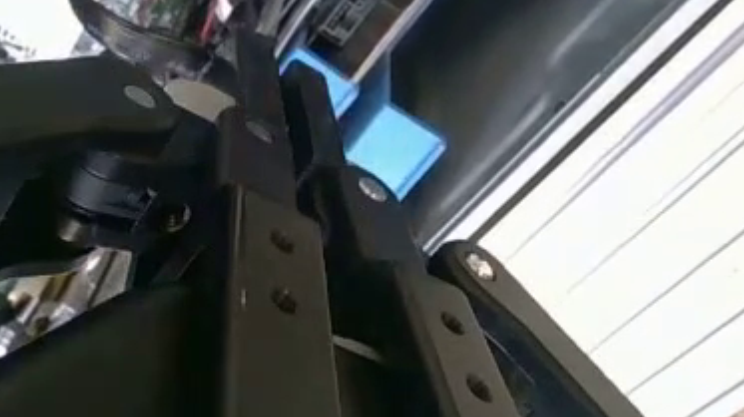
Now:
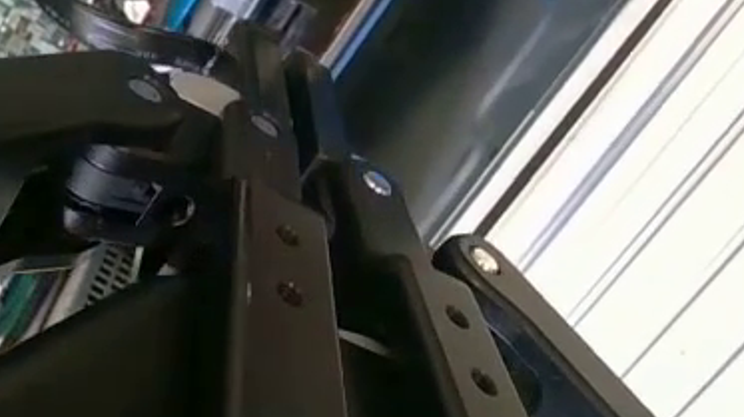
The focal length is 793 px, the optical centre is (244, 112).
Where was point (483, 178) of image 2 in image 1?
[546, 129]
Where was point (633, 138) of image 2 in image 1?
[714, 69]
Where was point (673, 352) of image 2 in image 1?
[725, 270]
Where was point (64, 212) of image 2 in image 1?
on the gripper
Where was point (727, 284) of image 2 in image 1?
out of view
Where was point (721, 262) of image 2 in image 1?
out of view
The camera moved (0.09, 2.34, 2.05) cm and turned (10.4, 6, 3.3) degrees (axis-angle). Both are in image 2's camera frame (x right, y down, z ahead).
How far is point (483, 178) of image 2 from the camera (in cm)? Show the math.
Match in image 1: (546, 129)
Lens distortion: small
With the camera's turn undone = (546, 129) rotated by (-10.4, -6, -3.3) degrees = (463, 257)
Parallax in y = 257 − 178 = 79 px
Pixels from centre = 257 − 112 = 145 px
Depth = (focal length × move down − pixels from centre × move ahead) ÷ parallax = (793 × 2.34 − 145 × 2.05) ÷ 79 = (1855.62 − 297.25) ÷ 79 = 1558.37 ÷ 79 = 19.7 cm
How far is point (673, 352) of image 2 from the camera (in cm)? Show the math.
Match in image 1: (725, 270)
Lens distortion: small
With the camera's turn undone = (725, 270) rotated by (-10.4, -6, -3.3) degrees = (650, 387)
Parallax in y = 387 − 352 = 35 px
Pixels from centre = 387 − 112 = 275 px
Depth = (focal length × move down − pixels from centre × move ahead) ÷ parallax = (793 × 2.34 − 275 × 2.05) ÷ 35 = (1855.62 − 563.75) ÷ 35 = 1291.87 ÷ 35 = 36.9 cm
